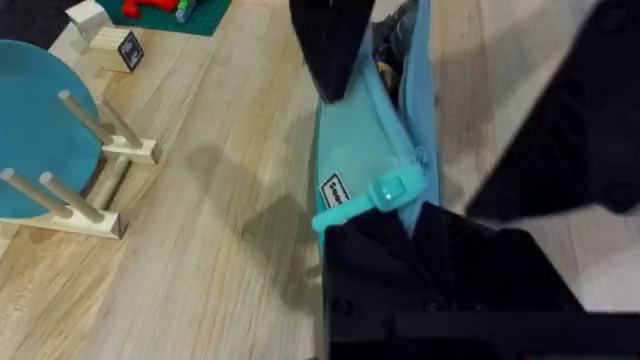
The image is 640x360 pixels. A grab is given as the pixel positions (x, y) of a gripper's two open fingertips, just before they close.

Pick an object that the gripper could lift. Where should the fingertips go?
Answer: [[89, 57], [143, 70]]

